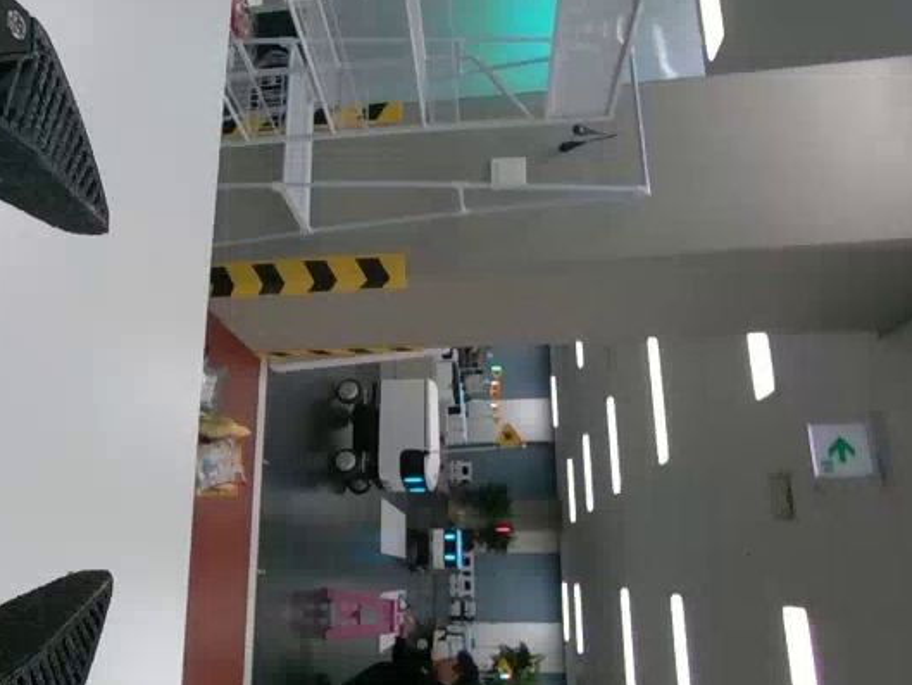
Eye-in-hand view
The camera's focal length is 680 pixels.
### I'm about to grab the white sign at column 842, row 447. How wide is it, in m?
About 0.242 m, judging by the image.

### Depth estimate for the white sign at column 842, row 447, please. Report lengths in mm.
Its depth is about 2832 mm.

